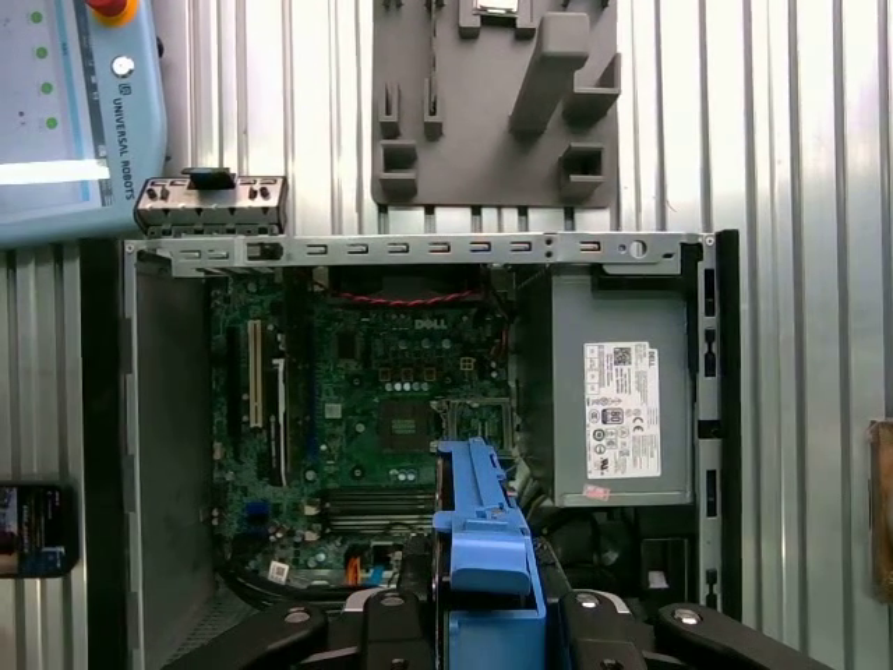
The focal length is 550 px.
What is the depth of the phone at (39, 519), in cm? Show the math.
Actual size ~ 8.0 cm
Opposite edges: (39, 482), (39, 577)
Size in the image = 577 - 482 = 95 px
Depth = focal length * actual size / size in the image = 550 * 8.0 / 95 = 46.3 cm
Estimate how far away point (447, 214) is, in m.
0.467
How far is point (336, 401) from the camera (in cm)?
45.3
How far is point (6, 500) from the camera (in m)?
0.453
